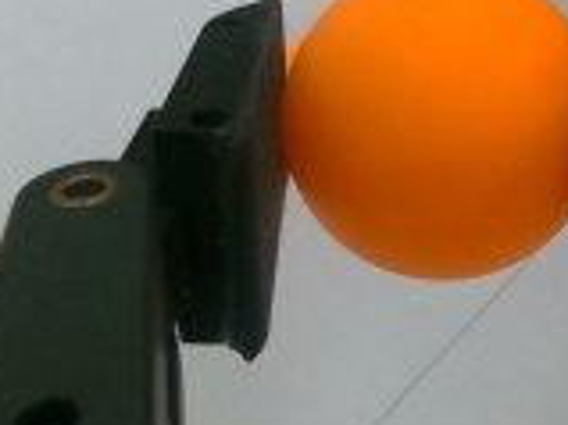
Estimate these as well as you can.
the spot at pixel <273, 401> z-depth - 0.263 metres
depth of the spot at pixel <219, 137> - 0.080 metres
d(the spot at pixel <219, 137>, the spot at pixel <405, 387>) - 0.202 metres
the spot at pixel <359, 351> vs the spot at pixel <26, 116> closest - the spot at pixel <359, 351>
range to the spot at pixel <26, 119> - 0.341 metres
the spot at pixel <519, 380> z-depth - 0.265 metres
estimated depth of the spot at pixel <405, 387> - 0.265 metres
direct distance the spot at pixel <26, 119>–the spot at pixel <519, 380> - 0.225 metres
